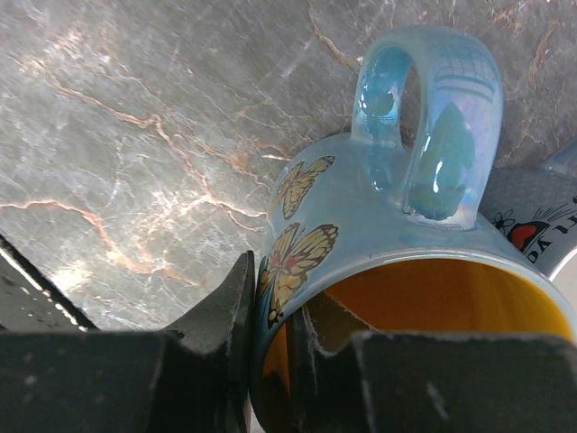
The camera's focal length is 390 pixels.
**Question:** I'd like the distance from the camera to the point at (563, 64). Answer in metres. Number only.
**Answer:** 0.20

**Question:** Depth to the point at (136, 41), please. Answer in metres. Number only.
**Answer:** 0.18

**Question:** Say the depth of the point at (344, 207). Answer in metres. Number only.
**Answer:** 0.11

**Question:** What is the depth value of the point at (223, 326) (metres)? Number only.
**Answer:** 0.08

